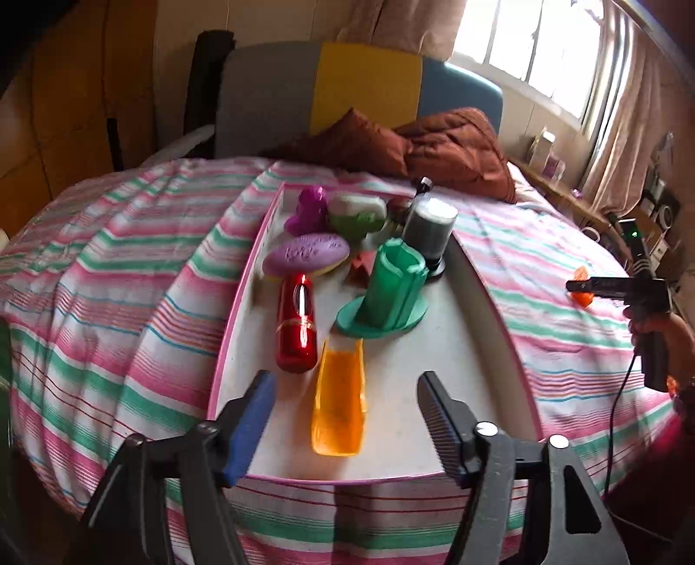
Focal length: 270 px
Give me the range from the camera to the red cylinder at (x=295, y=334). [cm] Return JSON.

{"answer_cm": 15.5}

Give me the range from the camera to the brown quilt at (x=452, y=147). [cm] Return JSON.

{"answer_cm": 44.3}

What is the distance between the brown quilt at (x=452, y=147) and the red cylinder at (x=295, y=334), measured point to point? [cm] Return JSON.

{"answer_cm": 50.6}

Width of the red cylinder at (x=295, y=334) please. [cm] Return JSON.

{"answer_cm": 2.3}

